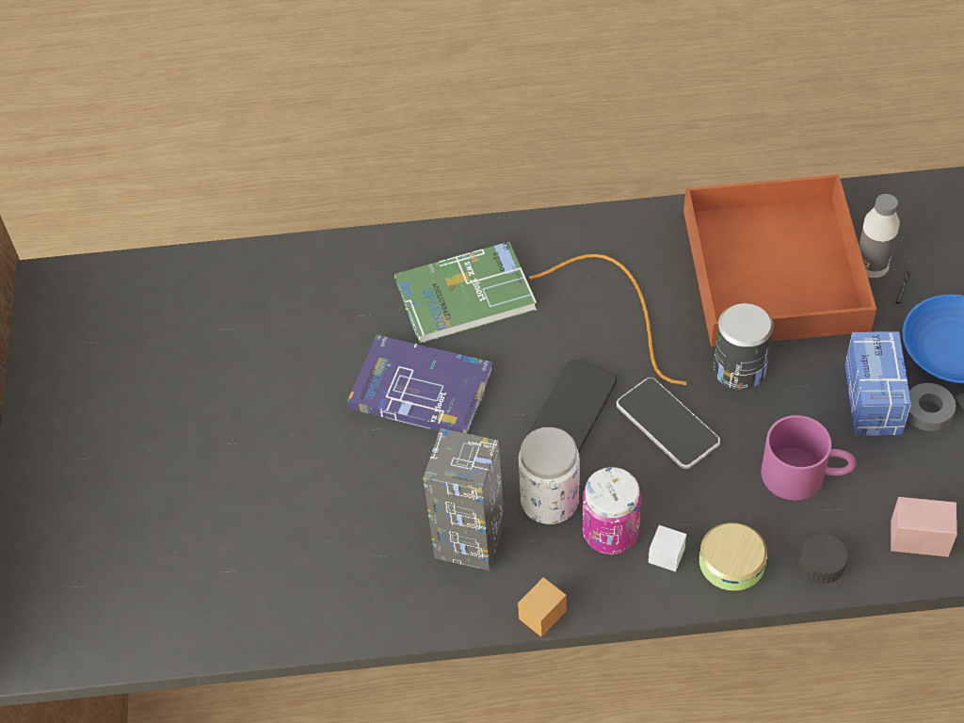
what is distance of the spot at pixel (310,232) to the camera 248 cm
depth of the phone located at (668,423) 223 cm
Give the depth of the bottle located at (879,235) relative to the camera. 230 cm
Please tell me the depth of the spot at pixel (468,552) as seen from the camera. 210 cm
depth from camera for the spot at pixel (888,288) 236 cm
distance camera the spot at pixel (186,669) 206 cm
